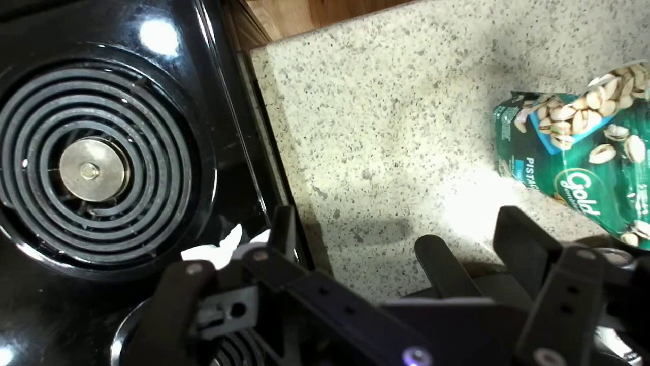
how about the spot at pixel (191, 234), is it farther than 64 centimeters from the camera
No.
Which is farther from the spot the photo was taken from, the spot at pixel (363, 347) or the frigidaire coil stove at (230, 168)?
The frigidaire coil stove at (230, 168).
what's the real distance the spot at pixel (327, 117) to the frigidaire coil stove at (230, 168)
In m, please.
0.122 meters.
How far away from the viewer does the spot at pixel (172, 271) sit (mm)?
106 millimeters.
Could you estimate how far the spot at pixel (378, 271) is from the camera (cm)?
45.1 centimeters.
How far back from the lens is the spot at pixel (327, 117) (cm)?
41.7 centimeters.
